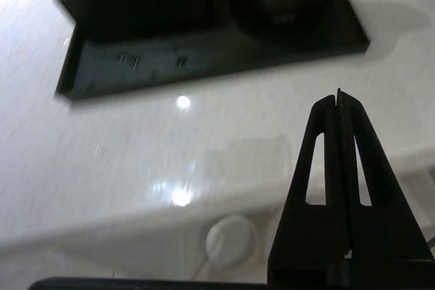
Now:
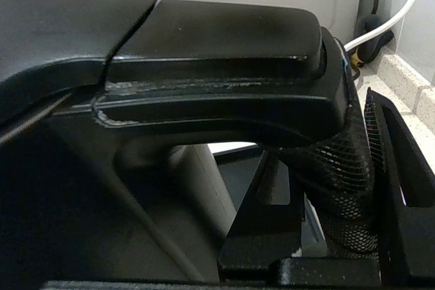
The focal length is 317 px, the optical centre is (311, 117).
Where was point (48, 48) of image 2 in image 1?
out of view
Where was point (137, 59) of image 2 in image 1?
out of view
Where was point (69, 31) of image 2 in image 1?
out of view
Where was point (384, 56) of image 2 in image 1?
out of view
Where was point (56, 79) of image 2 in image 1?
out of view
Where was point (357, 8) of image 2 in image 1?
out of view
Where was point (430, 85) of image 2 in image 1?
out of view
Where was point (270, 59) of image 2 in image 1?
out of view
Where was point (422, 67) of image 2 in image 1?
out of view
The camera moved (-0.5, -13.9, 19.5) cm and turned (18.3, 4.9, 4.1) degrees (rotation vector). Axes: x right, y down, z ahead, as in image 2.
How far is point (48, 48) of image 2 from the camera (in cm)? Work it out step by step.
In image 1: out of view, so can't triangulate
Estimated depth ≈ 6.2 cm
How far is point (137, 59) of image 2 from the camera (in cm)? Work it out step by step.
In image 1: out of view, so can't triangulate
Estimated depth ≈ 6.1 cm
